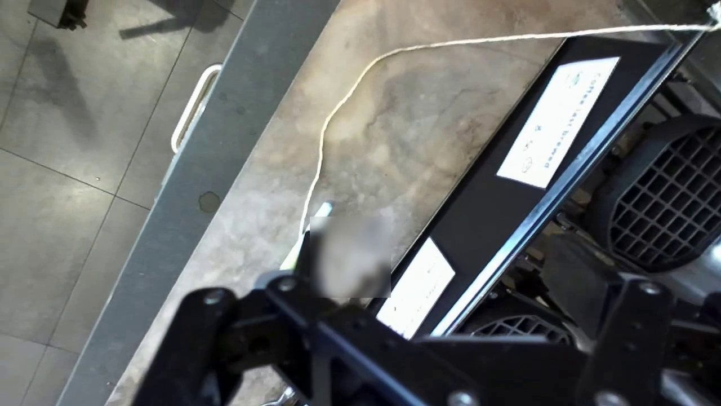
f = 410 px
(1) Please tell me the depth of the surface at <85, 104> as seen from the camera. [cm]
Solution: Roughly 105.2 centimetres.
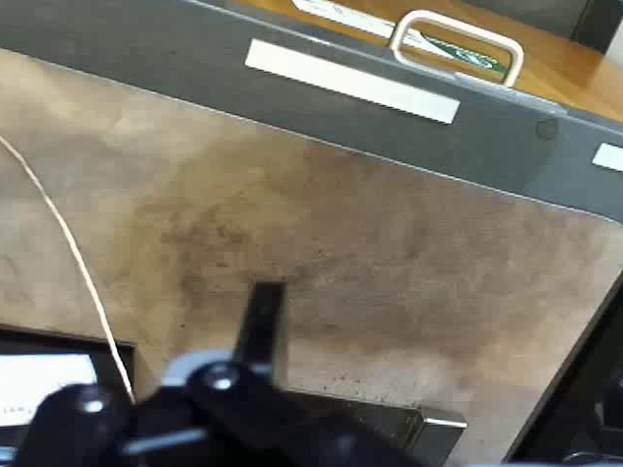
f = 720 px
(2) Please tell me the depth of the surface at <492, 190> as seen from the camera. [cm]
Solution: Roughly 43.8 centimetres.
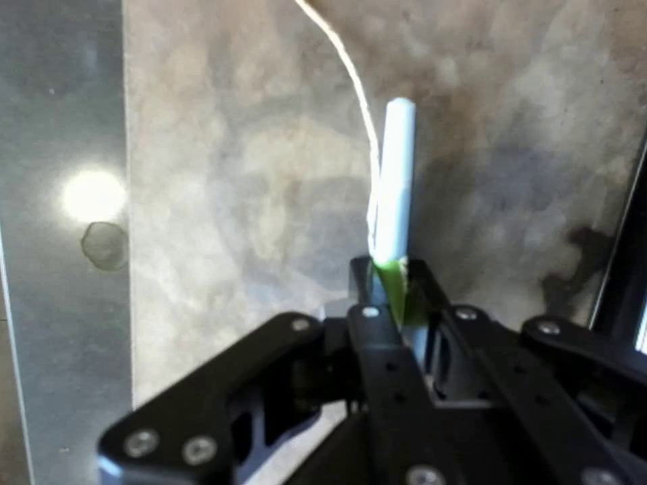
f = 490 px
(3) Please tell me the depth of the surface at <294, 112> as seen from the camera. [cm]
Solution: Roughly 15.4 centimetres.
